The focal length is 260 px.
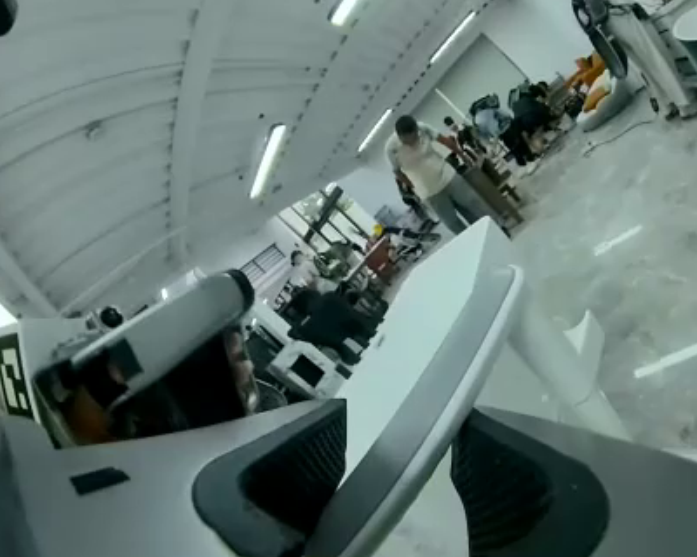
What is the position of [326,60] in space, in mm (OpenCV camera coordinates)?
(-358, -2616, 2664)

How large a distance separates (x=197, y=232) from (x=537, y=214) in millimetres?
4227

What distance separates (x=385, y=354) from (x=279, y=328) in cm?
305.5

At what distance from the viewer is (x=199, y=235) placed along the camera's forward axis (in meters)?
3.73

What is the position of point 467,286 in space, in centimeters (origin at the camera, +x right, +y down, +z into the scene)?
(44.4, 3.1, 91.7)

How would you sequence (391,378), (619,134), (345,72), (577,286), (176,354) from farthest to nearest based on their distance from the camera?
1. (345,72)
2. (619,134)
3. (577,286)
4. (391,378)
5. (176,354)

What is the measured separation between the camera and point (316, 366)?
3456mm

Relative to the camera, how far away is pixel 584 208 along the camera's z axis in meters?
1.43

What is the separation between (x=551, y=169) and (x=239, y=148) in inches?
150.09

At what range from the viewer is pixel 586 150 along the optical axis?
1.95 metres

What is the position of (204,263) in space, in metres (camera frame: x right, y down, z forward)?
(-2.163, -0.215, 3.829)

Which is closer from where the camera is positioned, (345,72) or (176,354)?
(176,354)

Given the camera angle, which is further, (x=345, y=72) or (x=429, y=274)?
(x=345, y=72)

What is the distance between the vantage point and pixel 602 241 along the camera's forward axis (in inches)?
42.69

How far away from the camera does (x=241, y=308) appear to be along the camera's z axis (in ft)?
0.44

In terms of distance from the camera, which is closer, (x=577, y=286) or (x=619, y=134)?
(x=577, y=286)

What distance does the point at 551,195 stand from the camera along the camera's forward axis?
79.18 inches

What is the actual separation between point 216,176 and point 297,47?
1.76m

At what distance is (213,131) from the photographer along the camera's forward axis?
2.42 meters

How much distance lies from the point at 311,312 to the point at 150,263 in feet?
9.37

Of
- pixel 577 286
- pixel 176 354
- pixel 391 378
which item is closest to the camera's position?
pixel 176 354

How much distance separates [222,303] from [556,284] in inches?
65.77

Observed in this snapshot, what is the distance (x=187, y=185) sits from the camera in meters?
2.46
